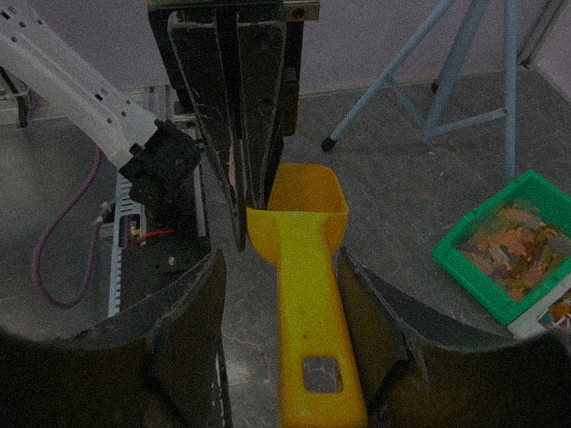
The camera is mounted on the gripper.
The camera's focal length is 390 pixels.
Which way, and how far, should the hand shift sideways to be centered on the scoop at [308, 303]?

0.009 m right, more or less.

